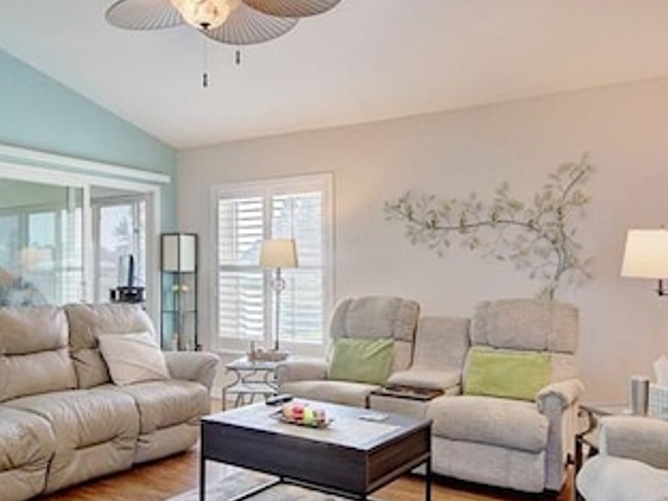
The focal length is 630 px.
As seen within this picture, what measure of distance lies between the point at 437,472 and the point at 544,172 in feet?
7.25

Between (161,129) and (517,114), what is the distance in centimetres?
325

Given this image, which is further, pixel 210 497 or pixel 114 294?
pixel 114 294

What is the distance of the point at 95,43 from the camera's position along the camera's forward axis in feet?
15.2

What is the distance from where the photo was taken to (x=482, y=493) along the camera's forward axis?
363cm

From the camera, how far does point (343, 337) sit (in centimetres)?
470

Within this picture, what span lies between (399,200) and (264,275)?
4.87 feet

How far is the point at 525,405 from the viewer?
3.69 meters

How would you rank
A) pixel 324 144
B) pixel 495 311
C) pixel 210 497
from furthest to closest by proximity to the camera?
pixel 324 144, pixel 495 311, pixel 210 497

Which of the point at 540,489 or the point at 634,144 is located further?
the point at 634,144

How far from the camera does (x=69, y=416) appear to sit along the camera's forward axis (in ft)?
11.2

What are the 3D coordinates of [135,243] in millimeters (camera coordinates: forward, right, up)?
(6102, -1943, 68)

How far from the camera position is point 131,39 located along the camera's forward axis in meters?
4.49

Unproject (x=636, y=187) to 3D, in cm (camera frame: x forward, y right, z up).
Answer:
(428, 197, 41)

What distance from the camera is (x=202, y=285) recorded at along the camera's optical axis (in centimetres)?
624

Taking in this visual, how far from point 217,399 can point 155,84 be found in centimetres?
285

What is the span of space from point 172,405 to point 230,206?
2506mm

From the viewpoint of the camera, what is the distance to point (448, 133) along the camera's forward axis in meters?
4.97

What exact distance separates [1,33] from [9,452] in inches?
126

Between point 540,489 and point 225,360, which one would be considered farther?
point 225,360

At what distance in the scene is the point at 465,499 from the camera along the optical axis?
138 inches

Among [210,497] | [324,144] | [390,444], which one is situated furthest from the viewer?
[324,144]

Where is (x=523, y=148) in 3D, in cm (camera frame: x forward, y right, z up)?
(466, 134, 72)
